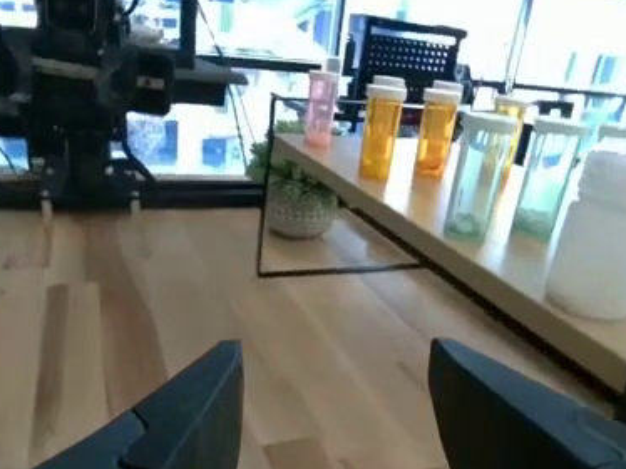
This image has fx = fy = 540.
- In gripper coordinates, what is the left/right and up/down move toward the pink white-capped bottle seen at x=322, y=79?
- It's 1.3cm to the right and 4.3cm up in the gripper's frame.
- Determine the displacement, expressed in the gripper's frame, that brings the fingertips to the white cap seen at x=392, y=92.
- In the end effector's frame, the offset from the fingertips to the white cap seen at x=392, y=92 is 5.4cm to the right, 3.8cm up and 27.6cm forward.
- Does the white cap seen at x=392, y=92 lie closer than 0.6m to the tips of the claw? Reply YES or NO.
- YES
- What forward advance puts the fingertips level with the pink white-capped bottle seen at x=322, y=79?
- 37.9cm from the fingertips.
